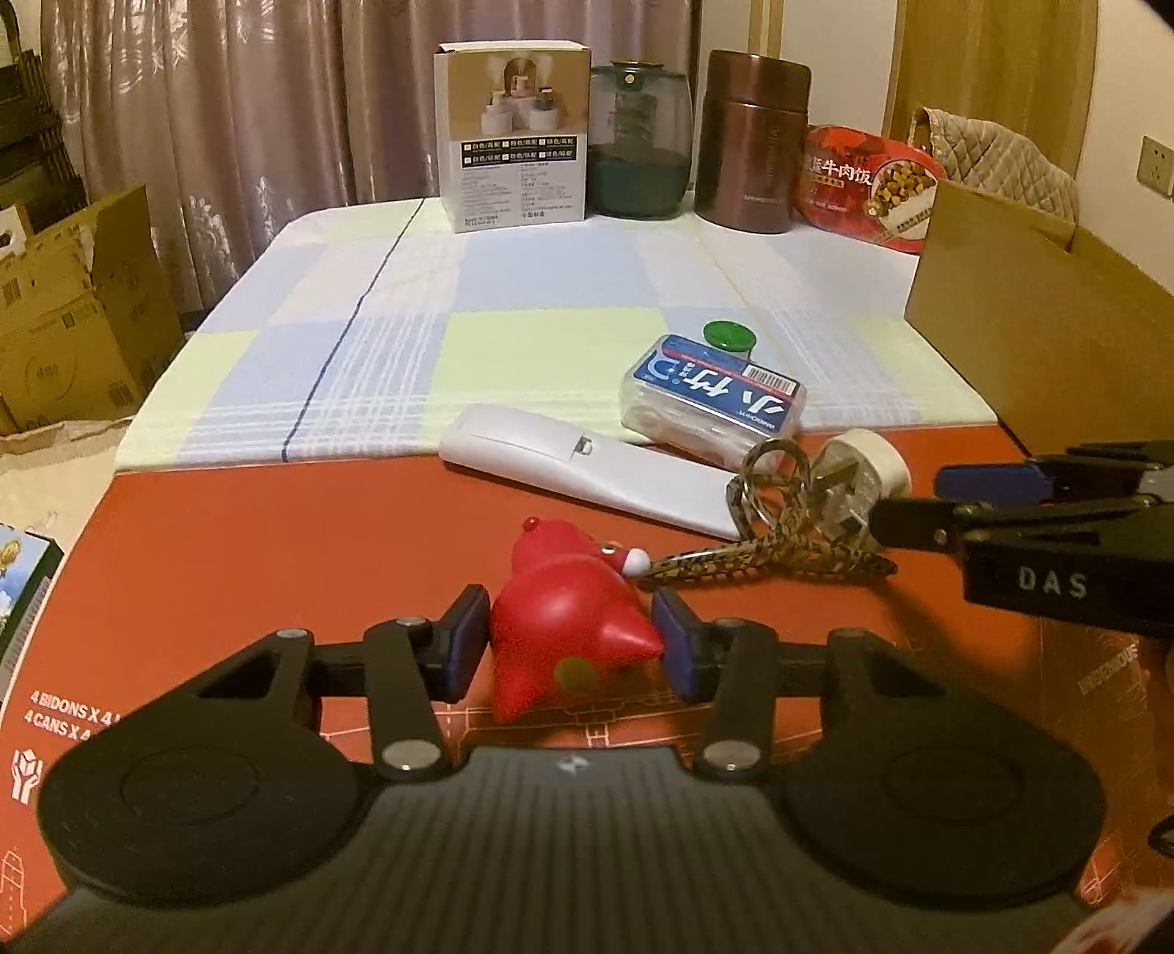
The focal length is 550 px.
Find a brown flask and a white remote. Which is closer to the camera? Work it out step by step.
Brown flask: pixel (756, 97), depth: about 42.8 cm
White remote: pixel (564, 459), depth: about 24.0 cm
Comparison: 24.0 < 42.8
Closer: white remote
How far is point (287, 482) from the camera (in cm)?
24.5
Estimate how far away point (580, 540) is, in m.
0.161
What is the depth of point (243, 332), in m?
0.353
